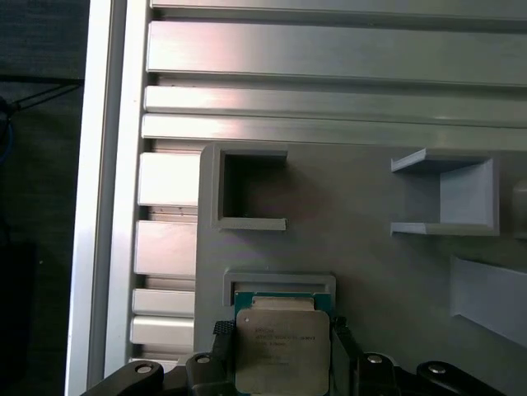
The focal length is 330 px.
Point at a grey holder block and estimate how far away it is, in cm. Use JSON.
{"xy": [464, 206], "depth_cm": 16.0}
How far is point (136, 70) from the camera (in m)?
0.194
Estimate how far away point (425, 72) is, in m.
0.191
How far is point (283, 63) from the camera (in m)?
0.193
